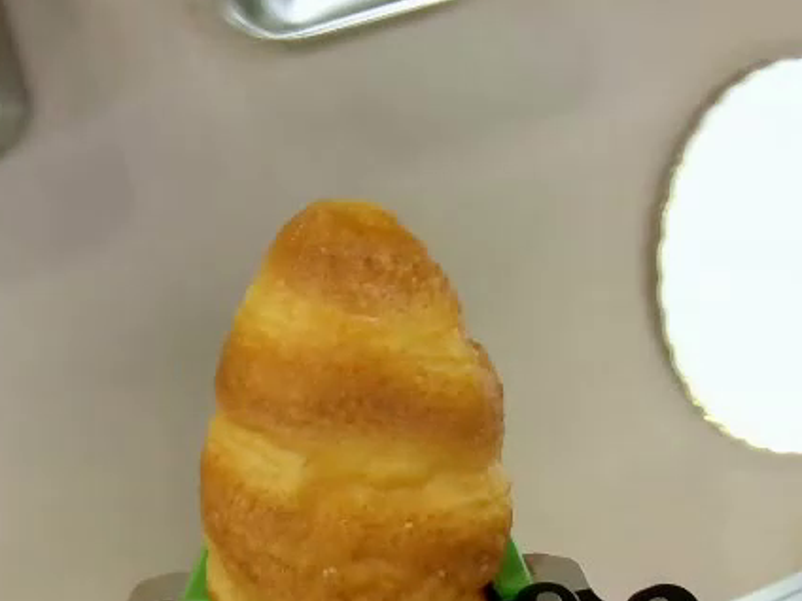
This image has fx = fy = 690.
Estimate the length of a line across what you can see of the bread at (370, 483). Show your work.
Actual size ≈ 4.8 cm
Opposite edges: (201, 483), (507, 483)
Apparent size = 507 − 201 = 306 px
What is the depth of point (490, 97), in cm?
30.7
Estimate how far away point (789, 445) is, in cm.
32.5
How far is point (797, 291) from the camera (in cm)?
31.1
